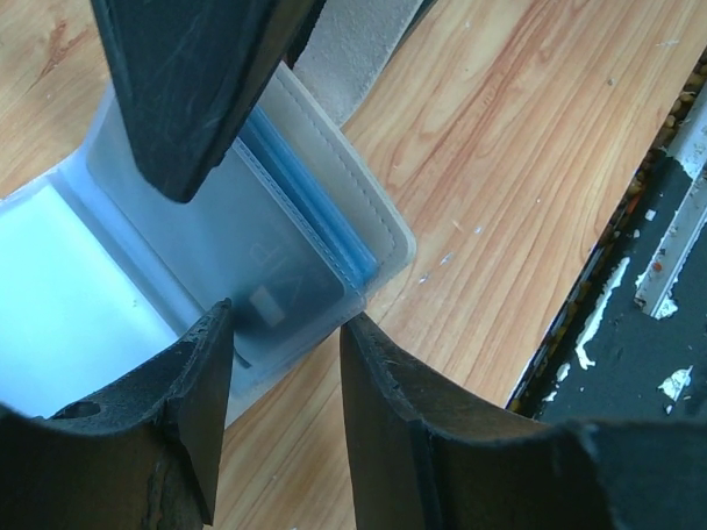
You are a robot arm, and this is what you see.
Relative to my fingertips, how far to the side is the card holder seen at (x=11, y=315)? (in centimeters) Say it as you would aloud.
left by nine centimetres

